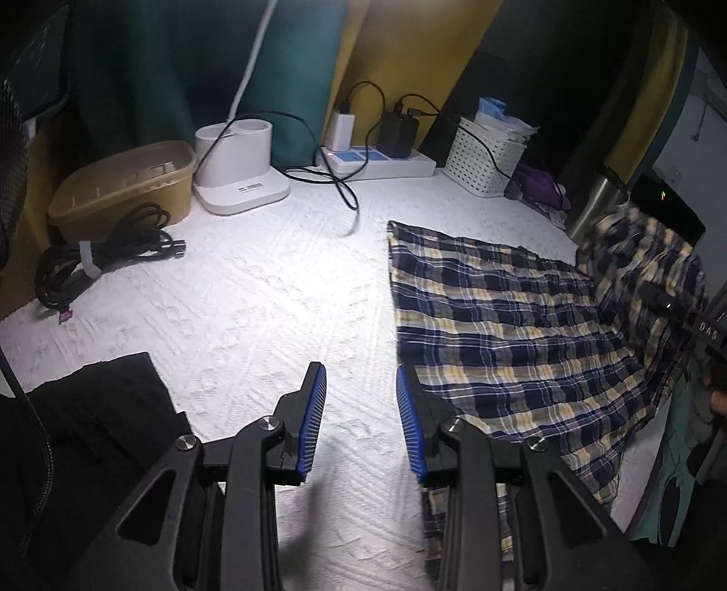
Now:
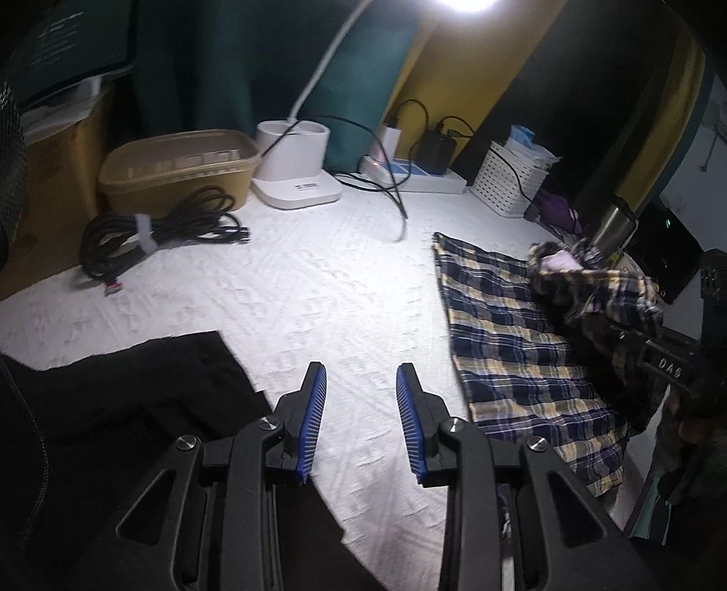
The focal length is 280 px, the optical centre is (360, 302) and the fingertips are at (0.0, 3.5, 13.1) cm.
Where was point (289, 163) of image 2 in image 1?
[231, 166]
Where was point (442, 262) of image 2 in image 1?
[394, 254]
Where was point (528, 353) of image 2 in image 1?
[499, 353]
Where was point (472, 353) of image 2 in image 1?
[425, 360]
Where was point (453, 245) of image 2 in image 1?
[410, 234]
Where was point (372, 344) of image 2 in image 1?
[301, 357]
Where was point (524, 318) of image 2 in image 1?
[497, 310]
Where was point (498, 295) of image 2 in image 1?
[465, 286]
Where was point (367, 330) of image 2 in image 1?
[297, 341]
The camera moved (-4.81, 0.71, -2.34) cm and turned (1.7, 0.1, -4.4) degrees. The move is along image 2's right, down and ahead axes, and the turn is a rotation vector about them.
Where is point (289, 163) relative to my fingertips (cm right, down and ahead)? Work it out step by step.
Match in image 1: (231, 166)
Lens distortion: too large to triangulate
Depth ≈ 27.9 cm
Right of the camera ≈ -8.0 cm
Down from the camera ≈ -15.5 cm
Offset = (right, down, depth) − fingertips = (-8.0, -15.5, 27.9) − (0.0, 3.5, 13.1) = (-8.0, -19.0, 14.8) cm
Between the fingers? no
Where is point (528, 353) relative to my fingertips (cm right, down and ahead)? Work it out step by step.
Match in image 1: (499, 353)
Lens distortion: too large to triangulate
Depth ≈ 21.4 cm
Right of the camera ≈ 15.0 cm
Down from the camera ≈ 4.6 cm
Offset = (right, down, depth) − fingertips = (15.0, 4.6, 21.4) − (0.0, 3.5, 13.1) = (15.0, 1.1, 8.3) cm
Between the fingers? no
